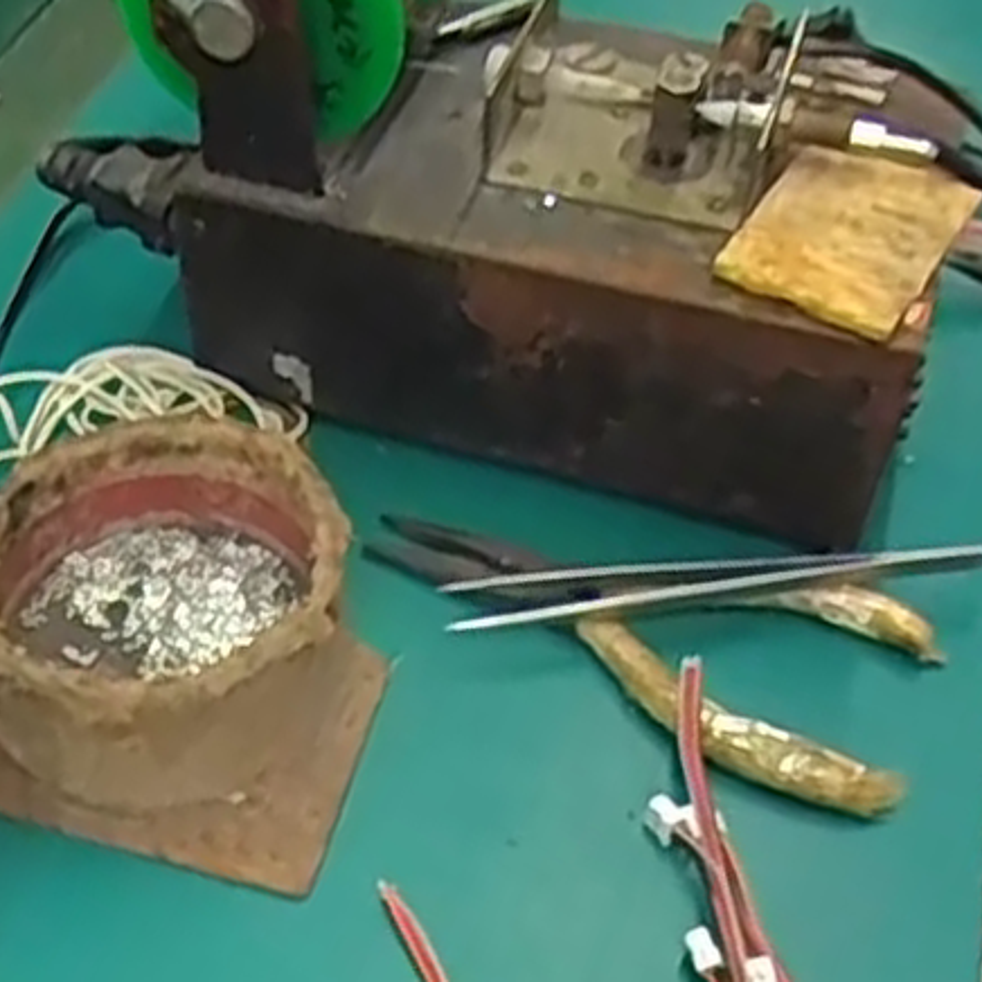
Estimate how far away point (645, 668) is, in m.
0.347
